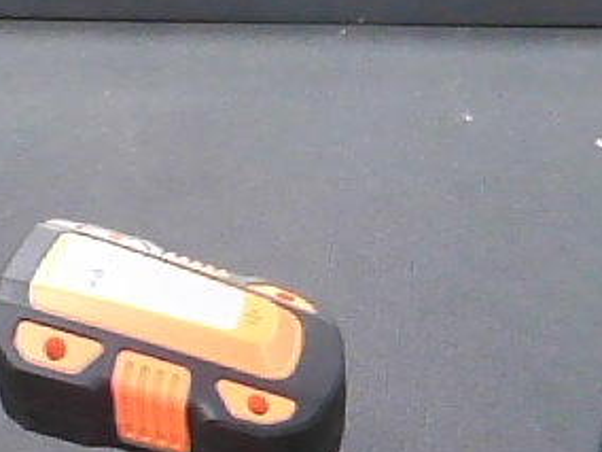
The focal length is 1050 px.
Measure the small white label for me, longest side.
5.9 centimeters.
